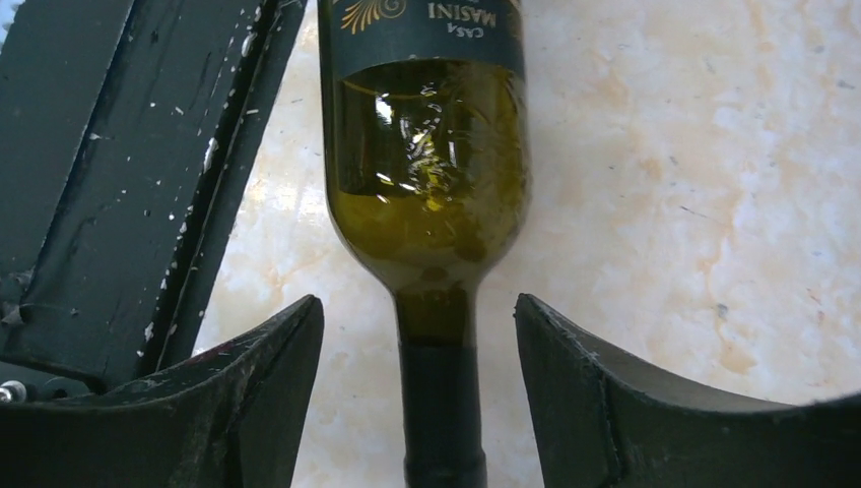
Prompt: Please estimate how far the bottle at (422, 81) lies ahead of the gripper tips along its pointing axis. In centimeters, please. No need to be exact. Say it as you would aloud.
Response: Four centimetres

